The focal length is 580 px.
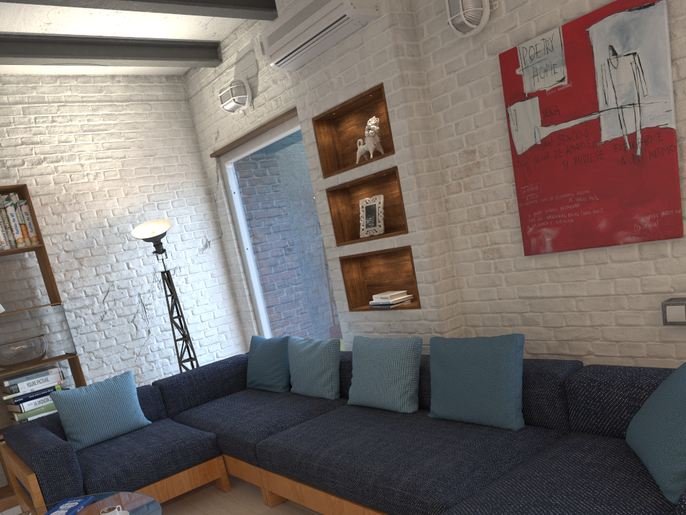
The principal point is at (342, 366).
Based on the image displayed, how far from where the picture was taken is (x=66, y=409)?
3.68 m

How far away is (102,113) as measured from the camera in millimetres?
4775

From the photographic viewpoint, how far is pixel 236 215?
17.0ft

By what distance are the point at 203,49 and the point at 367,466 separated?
3.74 meters

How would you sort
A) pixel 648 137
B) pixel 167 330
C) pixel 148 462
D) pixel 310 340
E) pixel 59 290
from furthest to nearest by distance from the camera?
pixel 167 330, pixel 59 290, pixel 310 340, pixel 148 462, pixel 648 137

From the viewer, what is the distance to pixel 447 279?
3.35 metres

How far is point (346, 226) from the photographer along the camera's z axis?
153 inches

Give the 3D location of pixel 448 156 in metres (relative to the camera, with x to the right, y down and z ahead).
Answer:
(0.57, -1.14, 3.18)

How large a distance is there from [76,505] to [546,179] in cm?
266

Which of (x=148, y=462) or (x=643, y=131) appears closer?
(x=643, y=131)

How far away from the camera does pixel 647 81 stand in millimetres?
2292

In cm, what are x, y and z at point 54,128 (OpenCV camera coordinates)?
(-226, -186, 457)

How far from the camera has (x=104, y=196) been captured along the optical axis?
482 centimetres

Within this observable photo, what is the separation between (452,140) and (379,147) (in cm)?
50

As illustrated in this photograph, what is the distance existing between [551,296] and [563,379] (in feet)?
1.92

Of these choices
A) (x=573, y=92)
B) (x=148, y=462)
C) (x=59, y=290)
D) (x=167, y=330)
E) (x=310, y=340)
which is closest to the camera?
(x=573, y=92)

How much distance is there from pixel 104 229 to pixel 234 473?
2542mm

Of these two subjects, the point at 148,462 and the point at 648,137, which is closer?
the point at 648,137

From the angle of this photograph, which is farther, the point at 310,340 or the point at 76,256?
the point at 76,256

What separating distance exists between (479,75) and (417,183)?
60 cm

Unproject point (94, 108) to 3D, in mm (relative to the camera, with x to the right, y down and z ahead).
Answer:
(-2015, -2089, 4741)

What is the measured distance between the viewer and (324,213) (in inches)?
152

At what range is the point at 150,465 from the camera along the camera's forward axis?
3.34 meters
